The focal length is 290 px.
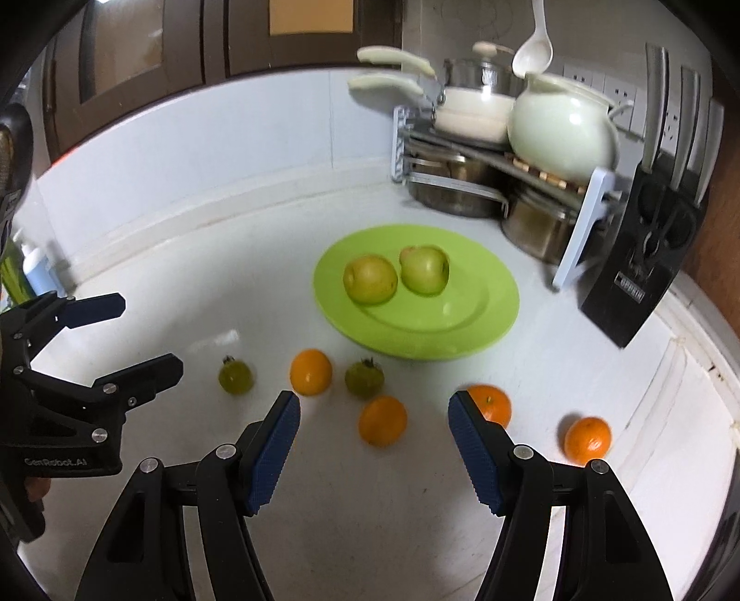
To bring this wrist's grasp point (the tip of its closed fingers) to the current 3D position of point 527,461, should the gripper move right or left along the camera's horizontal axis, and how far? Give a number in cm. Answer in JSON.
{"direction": "right", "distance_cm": 4.3}

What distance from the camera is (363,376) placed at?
203mm

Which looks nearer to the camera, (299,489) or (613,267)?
(299,489)

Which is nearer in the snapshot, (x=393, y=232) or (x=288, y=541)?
(x=288, y=541)

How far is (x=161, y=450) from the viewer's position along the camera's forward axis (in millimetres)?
166

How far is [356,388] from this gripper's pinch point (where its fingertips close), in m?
0.077

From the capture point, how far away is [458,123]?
1.137 feet

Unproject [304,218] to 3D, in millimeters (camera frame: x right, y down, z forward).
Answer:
(-114, -159, 430)

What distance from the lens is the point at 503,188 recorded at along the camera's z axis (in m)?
0.387

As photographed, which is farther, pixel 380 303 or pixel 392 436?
pixel 380 303

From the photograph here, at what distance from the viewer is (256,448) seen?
7.4 centimetres

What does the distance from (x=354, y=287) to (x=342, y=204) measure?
27.3 cm

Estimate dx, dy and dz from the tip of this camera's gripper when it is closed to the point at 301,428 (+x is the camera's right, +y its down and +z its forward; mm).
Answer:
(-56, 46, 66)

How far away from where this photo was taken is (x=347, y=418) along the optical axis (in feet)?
0.664

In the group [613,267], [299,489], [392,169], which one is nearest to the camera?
[299,489]

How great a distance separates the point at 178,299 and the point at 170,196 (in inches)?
9.21

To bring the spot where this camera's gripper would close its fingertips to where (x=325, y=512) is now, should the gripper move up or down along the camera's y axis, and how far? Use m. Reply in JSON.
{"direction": "down", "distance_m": 0.090}

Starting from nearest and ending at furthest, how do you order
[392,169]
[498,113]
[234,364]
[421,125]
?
[234,364]
[498,113]
[421,125]
[392,169]

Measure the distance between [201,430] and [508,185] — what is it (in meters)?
0.498

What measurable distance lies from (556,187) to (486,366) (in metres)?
0.219

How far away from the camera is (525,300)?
0.300 meters

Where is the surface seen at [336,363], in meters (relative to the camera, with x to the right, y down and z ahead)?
(-0.033, 0.039, 0.238)

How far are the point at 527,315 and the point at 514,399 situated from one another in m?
0.112

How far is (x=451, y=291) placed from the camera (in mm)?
299

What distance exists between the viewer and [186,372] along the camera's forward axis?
8.71 inches

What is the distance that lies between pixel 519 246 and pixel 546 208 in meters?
0.081

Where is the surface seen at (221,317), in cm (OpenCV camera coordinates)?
(-16.3, 0.0, 27.2)
